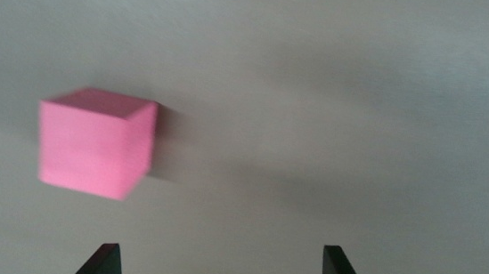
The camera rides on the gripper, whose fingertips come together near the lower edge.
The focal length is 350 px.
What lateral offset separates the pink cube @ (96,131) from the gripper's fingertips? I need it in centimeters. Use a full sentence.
Laterally, the pink cube @ (96,131) lies away from the gripper tips by 8.7 centimeters to the left.

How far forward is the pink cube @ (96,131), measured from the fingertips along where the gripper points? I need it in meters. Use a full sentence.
The remaining forward travel before the fingers are even with the pink cube @ (96,131) is 0.069 meters.

